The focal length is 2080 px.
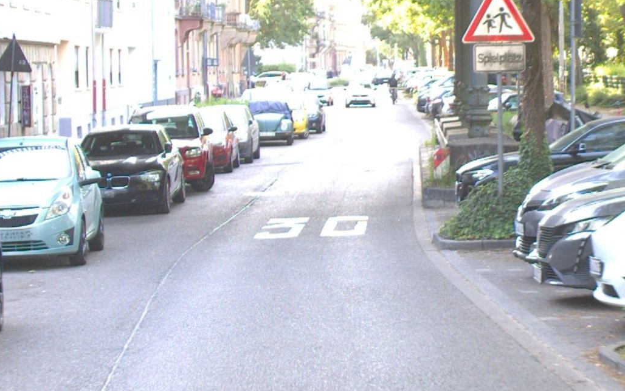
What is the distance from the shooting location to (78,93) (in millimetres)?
61736

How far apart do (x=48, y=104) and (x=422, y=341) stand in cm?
3687

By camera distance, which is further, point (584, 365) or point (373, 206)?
point (373, 206)

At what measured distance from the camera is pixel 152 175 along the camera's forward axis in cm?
3393

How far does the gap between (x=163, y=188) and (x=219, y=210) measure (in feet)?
3.22

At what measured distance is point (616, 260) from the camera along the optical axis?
14.7m

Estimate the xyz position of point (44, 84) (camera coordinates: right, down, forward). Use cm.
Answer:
(-652, -267, 5094)

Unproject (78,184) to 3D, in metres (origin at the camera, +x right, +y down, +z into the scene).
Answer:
(-2.74, -0.12, 24.44)

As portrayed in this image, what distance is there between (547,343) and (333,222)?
15241mm

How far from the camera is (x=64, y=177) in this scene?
80.9 ft

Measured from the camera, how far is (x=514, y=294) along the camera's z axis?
18.1 m

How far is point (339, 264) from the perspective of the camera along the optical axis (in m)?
22.6

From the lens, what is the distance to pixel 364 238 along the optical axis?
2643cm

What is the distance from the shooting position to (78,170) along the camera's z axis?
1022 inches

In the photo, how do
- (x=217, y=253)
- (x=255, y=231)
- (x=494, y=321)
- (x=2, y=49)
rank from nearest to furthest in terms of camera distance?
(x=494, y=321)
(x=217, y=253)
(x=255, y=231)
(x=2, y=49)

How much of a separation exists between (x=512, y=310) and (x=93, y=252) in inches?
343

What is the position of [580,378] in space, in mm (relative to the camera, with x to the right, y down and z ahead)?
(1653, 1120, 12813)

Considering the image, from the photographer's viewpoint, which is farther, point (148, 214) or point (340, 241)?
point (148, 214)

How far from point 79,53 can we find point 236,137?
1553cm

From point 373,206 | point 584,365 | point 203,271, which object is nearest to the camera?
point 584,365

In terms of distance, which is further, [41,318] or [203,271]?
[203,271]

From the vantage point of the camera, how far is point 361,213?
31.3m

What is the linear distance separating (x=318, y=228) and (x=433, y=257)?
224 inches
